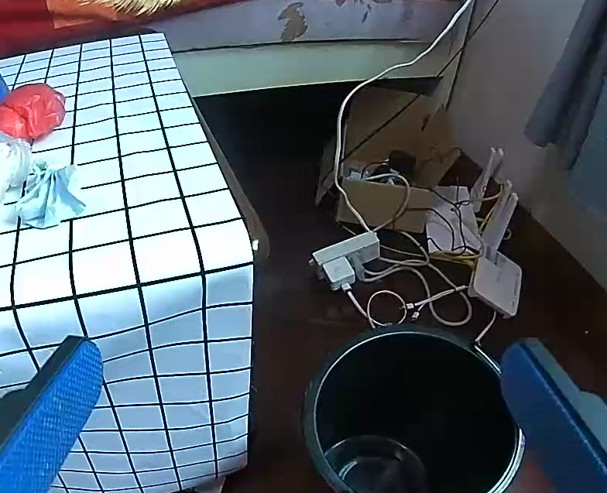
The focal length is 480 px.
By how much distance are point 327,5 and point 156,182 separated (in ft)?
2.092

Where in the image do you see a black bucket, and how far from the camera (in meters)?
(411, 433), 0.645 meters

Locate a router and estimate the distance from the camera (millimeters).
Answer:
(497, 281), 901 millimeters

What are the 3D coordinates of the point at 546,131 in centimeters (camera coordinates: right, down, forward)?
(42.1, -19.1, 72.5)

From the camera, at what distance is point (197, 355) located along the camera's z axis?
0.380 m

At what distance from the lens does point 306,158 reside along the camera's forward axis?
48.05 inches

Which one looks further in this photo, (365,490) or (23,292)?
(365,490)

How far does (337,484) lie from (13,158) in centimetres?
40.5

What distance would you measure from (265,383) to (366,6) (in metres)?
0.743

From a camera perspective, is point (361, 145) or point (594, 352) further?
point (361, 145)

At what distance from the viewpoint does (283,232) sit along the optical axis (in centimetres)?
101.3

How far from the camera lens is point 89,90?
50.3 cm

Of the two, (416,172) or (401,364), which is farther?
(416,172)

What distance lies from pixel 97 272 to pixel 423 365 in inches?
16.41

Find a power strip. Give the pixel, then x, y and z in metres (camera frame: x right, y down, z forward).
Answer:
(344,258), at (0.078, 0.024, 0.889)

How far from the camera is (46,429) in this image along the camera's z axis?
0.085 metres

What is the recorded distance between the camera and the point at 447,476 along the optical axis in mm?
587

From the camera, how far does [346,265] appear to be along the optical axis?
2.896ft

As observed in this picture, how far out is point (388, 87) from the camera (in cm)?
110.5

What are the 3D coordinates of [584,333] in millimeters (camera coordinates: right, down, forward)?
(583, 193, 857)
